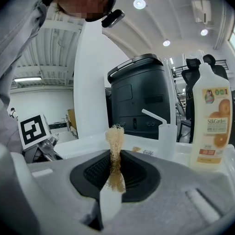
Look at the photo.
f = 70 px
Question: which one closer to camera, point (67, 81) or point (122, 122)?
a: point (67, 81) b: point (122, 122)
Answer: b

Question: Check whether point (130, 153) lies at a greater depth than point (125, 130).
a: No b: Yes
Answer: a

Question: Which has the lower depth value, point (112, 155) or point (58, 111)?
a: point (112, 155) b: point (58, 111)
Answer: a

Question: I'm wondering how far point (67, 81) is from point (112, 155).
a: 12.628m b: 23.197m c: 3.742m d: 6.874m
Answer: c

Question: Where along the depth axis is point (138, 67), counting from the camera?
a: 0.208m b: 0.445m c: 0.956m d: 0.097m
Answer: b

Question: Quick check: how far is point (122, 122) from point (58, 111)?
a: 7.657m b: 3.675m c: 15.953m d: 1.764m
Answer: b

